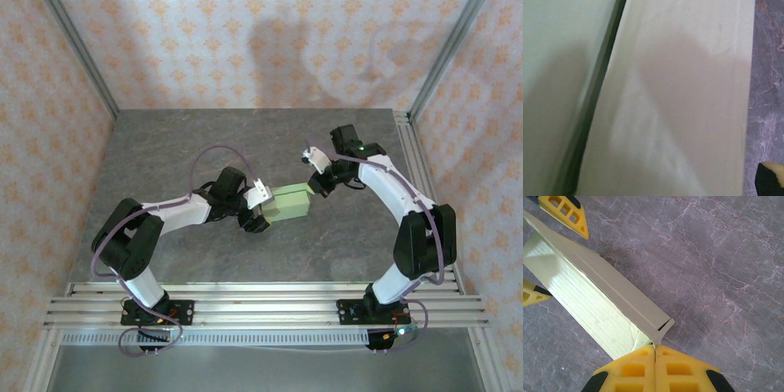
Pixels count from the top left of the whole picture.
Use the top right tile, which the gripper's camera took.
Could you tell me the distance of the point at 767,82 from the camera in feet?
0.541

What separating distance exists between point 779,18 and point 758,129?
10.9 centimetres

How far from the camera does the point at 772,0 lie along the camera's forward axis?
7.52 inches

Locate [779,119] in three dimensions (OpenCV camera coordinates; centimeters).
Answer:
(9.7, 1.6, 15.6)

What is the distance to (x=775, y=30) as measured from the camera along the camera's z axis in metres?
0.181

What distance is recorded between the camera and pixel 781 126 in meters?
0.154

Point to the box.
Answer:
(677, 101)

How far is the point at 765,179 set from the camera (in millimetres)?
83

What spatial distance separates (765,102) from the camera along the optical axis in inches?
6.30

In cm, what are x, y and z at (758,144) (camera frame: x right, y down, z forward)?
(7.7, 3.4, 15.0)

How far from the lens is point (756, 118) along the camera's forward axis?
156 mm

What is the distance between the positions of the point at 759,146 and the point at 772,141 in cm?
1.2

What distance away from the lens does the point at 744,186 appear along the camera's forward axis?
0.141 meters

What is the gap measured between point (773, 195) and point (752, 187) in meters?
0.072
